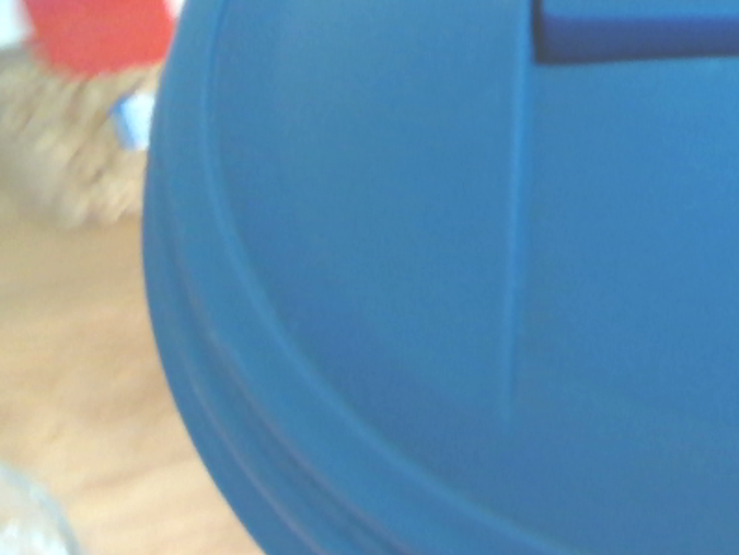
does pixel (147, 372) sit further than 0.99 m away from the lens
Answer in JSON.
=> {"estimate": false}
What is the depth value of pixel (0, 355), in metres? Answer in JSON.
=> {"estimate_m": 0.462}
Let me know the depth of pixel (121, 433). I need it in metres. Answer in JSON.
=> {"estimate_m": 0.447}
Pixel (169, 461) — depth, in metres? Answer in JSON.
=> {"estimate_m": 0.441}
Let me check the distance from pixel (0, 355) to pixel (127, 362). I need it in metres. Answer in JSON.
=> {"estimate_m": 0.050}
